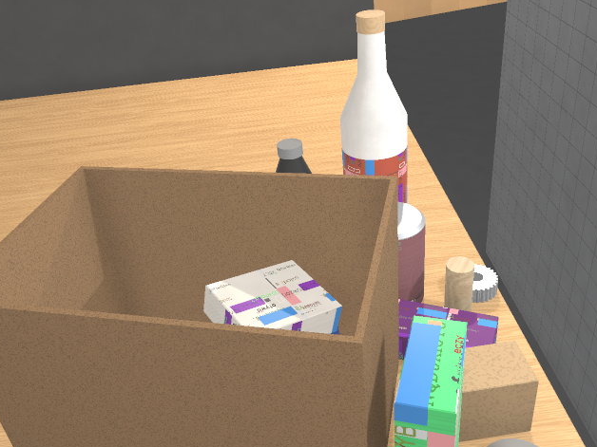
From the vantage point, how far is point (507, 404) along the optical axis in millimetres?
542

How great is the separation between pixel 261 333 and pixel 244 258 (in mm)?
232

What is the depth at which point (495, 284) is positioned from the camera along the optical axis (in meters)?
0.710

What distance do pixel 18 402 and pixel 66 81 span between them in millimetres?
1083

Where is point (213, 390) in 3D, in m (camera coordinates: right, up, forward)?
(-0.057, -0.113, 0.424)

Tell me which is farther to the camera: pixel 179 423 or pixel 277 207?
pixel 277 207

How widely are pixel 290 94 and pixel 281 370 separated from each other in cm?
97.1

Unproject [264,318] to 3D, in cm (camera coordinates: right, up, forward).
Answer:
(-2.6, -7.3, 48.4)

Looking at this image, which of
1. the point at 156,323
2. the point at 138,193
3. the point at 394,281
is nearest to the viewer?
the point at 156,323

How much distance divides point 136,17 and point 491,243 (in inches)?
42.62

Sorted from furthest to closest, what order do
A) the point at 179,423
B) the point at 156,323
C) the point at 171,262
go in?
1. the point at 171,262
2. the point at 179,423
3. the point at 156,323

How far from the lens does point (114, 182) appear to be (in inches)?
23.47

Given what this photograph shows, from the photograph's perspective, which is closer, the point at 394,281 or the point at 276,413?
the point at 276,413

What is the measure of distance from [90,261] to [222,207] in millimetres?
147

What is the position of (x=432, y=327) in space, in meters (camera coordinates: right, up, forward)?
(0.099, -0.077, 0.465)

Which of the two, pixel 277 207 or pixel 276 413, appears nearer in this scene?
pixel 276 413

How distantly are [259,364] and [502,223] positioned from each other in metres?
1.352

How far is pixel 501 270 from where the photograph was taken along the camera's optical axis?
1.682 metres

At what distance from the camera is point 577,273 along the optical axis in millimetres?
1233

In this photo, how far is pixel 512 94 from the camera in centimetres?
145.4

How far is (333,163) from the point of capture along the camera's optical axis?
1.028 m

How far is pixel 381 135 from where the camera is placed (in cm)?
69.0

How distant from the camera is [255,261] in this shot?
24.02 inches
